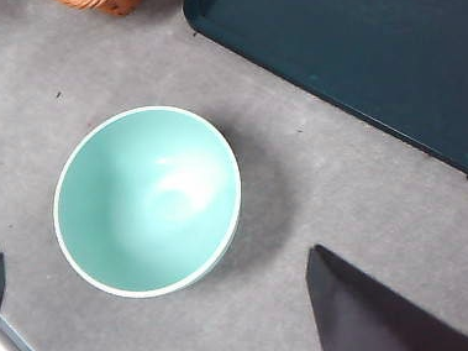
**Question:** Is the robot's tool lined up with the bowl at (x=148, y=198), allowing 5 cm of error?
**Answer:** no

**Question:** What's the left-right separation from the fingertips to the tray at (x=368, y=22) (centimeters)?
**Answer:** Around 15.0 cm right.

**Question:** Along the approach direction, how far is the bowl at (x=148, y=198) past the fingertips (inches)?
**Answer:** Something like 9.4 in.

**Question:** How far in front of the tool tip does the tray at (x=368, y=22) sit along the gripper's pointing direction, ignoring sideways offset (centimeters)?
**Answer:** Estimated 29.1 cm.

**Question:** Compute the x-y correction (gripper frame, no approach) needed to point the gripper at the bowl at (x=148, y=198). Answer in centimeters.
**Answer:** The gripper should go 0.5 cm left and 11.1 cm down.

